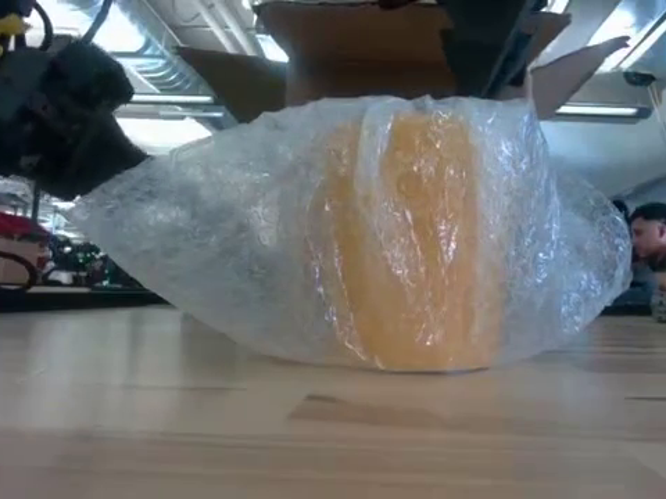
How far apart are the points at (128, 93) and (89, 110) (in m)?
0.037
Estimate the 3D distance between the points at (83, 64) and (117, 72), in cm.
2.4
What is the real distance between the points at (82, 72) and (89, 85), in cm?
0.9
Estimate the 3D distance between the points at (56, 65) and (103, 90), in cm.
9.6
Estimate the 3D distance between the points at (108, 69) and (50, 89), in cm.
6.3
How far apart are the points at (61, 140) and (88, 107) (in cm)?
6.1
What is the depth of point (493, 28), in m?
0.242
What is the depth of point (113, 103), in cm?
37.2
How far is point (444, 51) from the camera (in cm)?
31.2
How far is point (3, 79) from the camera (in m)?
0.253
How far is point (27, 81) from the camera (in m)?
0.256
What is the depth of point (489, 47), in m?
0.244
